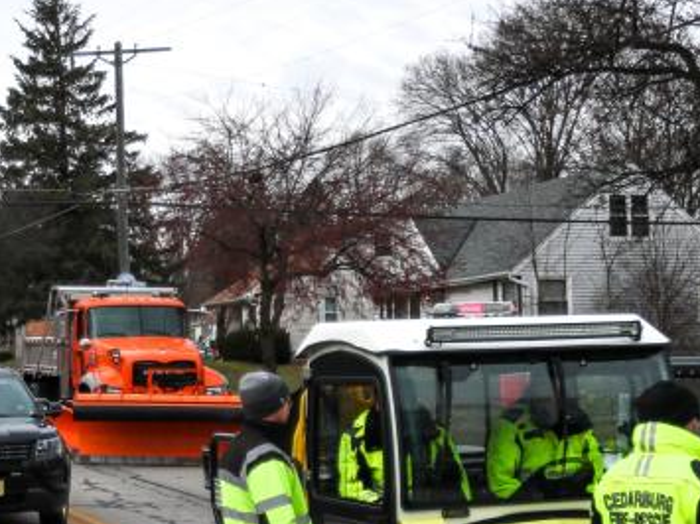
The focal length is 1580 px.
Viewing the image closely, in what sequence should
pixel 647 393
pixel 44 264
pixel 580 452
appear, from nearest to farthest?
pixel 647 393, pixel 580 452, pixel 44 264

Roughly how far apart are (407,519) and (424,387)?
0.60 metres

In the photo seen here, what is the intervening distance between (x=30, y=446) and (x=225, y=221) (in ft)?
103

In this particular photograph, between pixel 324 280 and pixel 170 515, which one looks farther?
pixel 324 280

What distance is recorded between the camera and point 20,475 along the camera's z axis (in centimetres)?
1523

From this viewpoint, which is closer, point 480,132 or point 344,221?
point 344,221

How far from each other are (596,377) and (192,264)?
141ft

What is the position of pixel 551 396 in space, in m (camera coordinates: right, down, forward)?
(0.89, 0.61, 7.22)

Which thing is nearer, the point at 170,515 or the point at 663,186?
the point at 170,515

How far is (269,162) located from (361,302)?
8.68 m

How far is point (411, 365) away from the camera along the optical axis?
23.1ft

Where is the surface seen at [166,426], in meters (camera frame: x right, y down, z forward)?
(-2.88, 2.59, 24.65)

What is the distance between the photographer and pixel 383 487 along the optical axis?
7015mm

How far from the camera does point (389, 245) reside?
159 feet

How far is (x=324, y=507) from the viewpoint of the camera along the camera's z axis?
743 centimetres

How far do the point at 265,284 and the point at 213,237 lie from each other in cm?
209

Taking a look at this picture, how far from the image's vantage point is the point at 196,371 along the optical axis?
1074 inches

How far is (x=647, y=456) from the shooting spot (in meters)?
5.62

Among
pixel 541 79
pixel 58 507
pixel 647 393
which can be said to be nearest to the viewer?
pixel 647 393

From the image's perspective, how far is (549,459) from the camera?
23.6 ft

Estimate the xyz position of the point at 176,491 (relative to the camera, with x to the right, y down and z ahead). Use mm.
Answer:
(-2254, 2998, 20387)

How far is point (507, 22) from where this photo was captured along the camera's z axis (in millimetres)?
29680

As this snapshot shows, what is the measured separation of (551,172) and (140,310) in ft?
136
